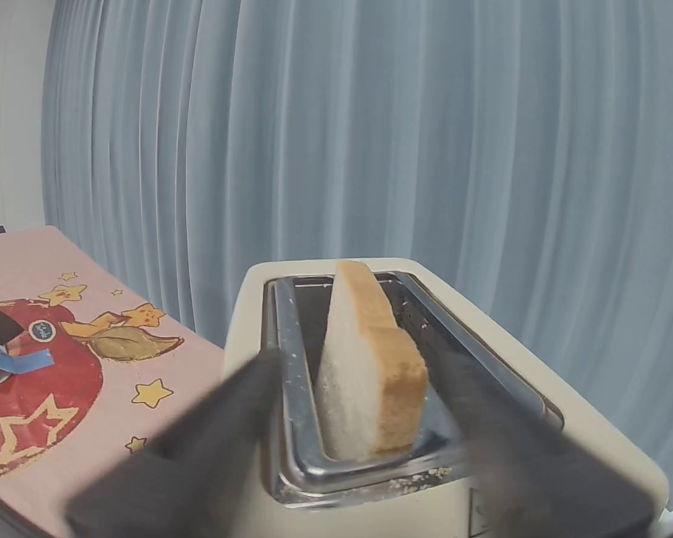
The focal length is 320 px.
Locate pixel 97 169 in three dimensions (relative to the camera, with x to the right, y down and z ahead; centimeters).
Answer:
(-146.6, -52.3, 160.9)

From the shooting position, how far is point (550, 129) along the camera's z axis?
20.54 inches

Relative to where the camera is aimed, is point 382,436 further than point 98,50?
No

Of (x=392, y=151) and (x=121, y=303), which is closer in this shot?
(x=121, y=303)

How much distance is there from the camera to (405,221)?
0.719m

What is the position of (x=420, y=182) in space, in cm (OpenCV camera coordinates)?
(18.5, -18.8, 66.6)

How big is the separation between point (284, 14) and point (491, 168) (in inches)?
28.76

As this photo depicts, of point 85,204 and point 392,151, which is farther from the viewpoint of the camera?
point 85,204

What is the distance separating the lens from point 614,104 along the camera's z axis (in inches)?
16.61

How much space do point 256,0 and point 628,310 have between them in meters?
1.326

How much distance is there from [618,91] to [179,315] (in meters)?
1.678

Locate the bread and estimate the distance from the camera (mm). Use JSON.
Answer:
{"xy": [371, 365], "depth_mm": 72}

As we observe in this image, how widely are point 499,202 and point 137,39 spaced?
5.549 ft

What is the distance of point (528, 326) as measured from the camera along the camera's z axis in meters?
0.693

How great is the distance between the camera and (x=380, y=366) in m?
0.068

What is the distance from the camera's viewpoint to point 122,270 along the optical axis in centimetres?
168.5

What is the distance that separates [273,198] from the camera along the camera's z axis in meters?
0.937

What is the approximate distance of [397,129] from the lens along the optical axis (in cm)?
66.8
